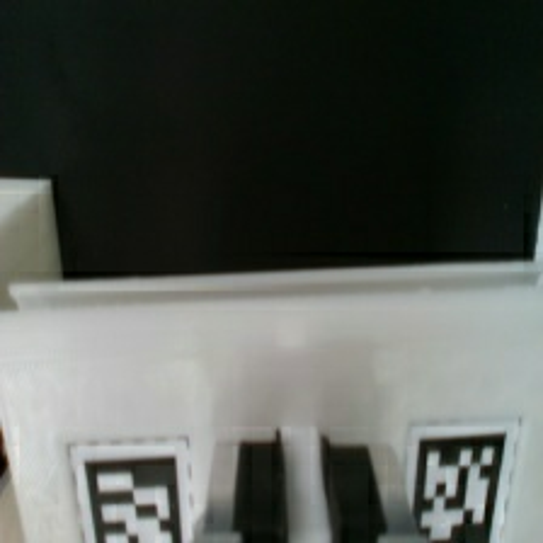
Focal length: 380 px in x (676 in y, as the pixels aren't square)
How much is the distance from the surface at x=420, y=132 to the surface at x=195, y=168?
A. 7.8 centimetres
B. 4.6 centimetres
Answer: A
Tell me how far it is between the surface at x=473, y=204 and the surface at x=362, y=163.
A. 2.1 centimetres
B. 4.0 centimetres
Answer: B
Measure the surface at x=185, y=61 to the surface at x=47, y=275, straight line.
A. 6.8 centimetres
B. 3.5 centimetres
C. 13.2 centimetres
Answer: A
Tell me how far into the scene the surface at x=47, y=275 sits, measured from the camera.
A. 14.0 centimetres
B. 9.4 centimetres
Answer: A
